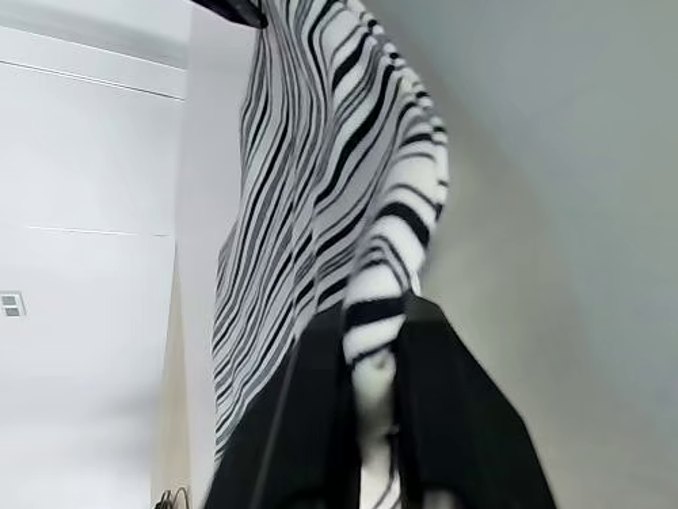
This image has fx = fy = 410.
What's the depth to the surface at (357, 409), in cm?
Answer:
6.5 centimeters.
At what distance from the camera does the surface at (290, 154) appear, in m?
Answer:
0.206 meters.
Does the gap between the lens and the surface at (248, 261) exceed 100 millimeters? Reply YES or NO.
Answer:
YES.
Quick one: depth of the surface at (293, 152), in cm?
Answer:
20.1 centimeters.
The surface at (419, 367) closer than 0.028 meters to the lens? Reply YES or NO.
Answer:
NO.
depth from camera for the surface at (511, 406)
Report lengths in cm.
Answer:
5.9 centimeters.
